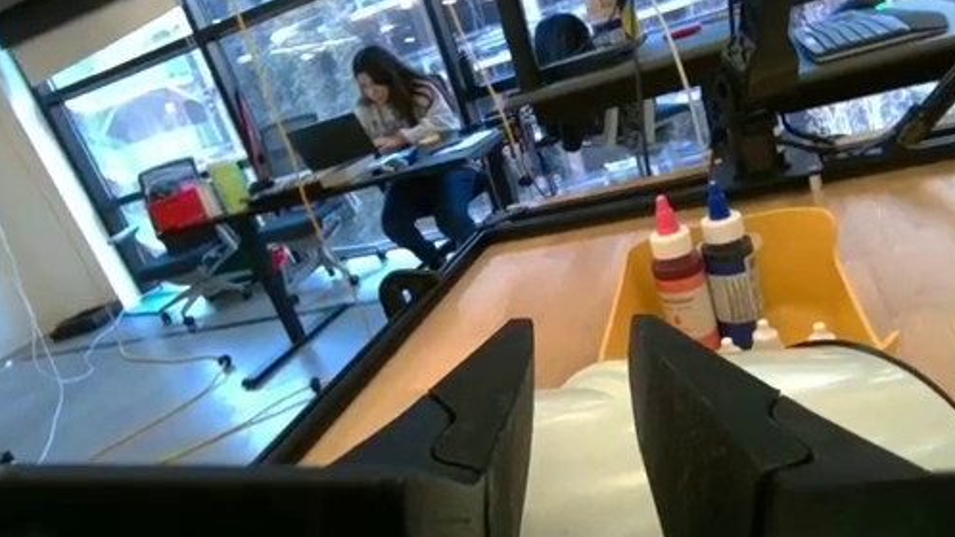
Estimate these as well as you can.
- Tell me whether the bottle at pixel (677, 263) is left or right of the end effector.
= right
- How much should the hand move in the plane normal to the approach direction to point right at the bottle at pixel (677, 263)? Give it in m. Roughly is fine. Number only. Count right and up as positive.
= (0.10, -0.10)
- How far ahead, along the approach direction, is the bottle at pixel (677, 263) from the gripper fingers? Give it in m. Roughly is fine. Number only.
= 0.31
